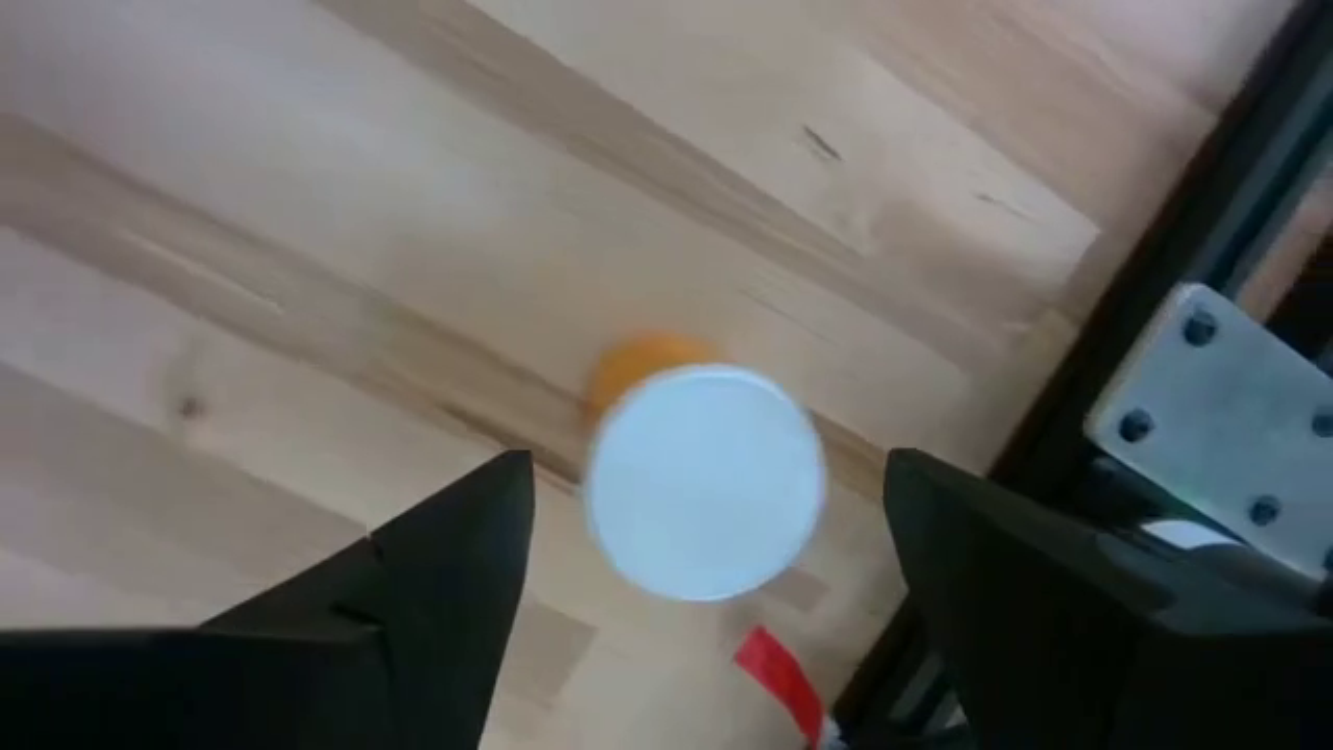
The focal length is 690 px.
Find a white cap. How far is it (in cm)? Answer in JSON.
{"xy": [705, 467], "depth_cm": 12.2}
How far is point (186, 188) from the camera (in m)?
0.167
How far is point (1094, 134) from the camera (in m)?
0.183
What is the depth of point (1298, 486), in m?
0.174
